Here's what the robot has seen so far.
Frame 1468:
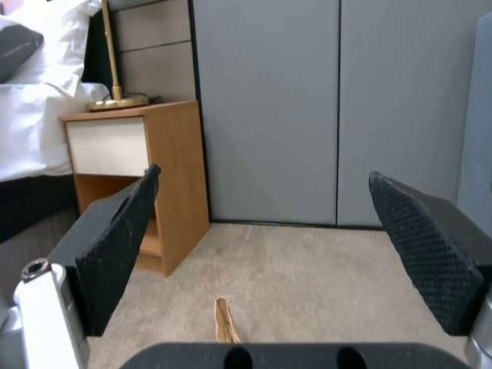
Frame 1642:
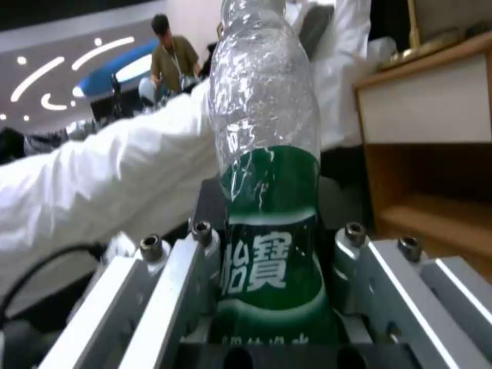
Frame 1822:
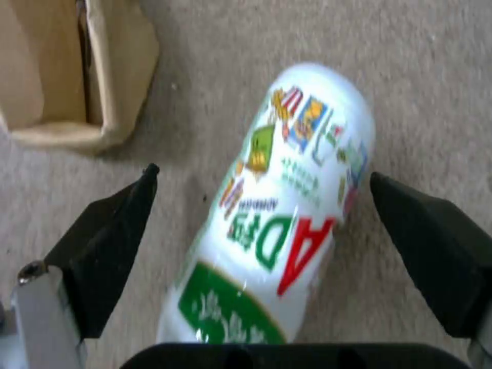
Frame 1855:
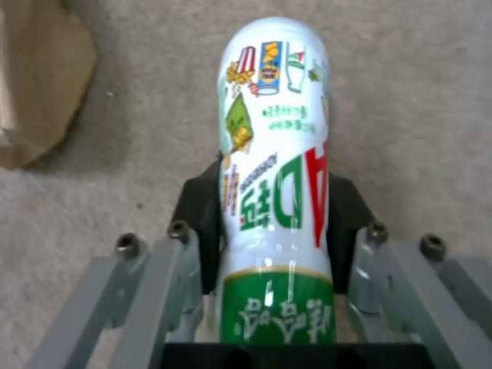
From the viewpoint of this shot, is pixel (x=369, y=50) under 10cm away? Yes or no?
no
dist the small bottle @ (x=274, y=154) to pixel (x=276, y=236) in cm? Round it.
2
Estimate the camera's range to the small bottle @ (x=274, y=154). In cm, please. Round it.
10
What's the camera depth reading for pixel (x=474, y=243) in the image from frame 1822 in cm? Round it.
8
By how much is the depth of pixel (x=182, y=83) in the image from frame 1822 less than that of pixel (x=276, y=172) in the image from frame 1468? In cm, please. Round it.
85
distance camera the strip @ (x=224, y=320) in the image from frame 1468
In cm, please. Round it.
60
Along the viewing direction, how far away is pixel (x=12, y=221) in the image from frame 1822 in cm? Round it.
17
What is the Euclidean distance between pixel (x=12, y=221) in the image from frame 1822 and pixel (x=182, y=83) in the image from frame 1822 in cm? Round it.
14
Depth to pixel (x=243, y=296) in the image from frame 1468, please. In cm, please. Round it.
73
